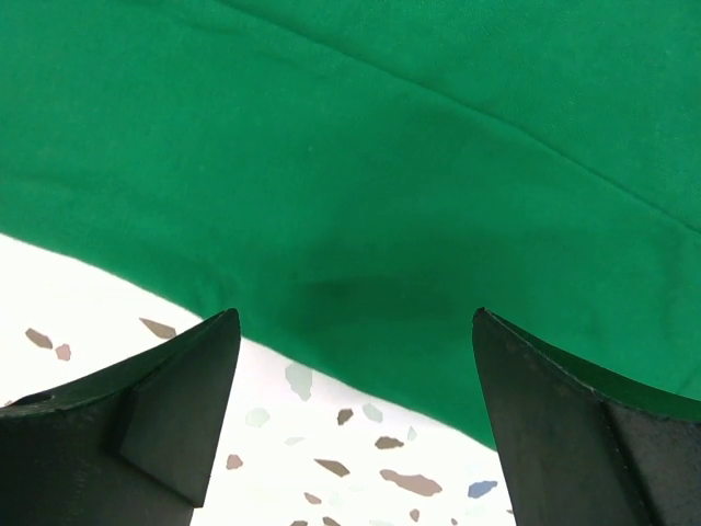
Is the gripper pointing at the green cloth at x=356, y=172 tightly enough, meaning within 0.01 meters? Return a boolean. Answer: false
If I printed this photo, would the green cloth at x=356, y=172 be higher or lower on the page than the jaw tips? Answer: higher
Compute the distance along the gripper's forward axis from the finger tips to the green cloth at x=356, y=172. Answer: 1.9 inches
